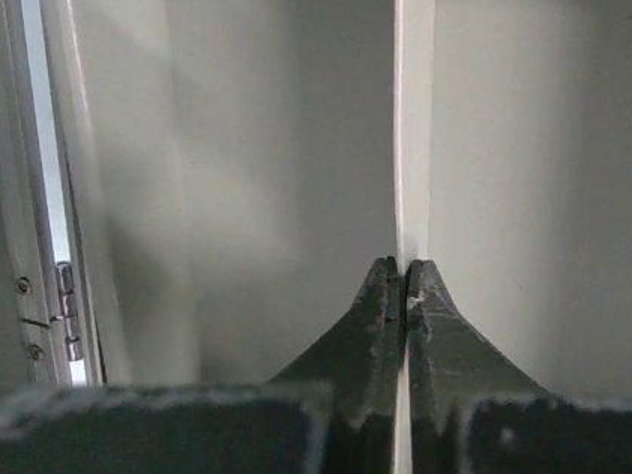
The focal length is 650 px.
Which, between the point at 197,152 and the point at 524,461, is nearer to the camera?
the point at 524,461

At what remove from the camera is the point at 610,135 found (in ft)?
0.485

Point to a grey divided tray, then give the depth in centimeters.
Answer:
(614, 131), 14.7 centimeters

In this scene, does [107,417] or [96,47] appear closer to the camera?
[107,417]

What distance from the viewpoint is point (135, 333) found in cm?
19.9

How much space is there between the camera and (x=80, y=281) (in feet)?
0.628

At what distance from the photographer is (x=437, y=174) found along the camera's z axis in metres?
0.169

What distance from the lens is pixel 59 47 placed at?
0.153 metres

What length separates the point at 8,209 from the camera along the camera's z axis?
18.1 cm

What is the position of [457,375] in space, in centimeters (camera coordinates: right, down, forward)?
(1.8, 1.7, 8.1)

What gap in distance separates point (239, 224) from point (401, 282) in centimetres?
8.2

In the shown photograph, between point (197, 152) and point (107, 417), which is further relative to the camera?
point (197, 152)

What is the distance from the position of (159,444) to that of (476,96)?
0.457 ft

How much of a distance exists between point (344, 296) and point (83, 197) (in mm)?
75

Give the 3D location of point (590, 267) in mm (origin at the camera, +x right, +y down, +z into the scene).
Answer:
(72, 8, 162)

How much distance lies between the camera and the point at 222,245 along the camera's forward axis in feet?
0.667

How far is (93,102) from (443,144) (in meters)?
0.086

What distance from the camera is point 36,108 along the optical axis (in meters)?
0.168
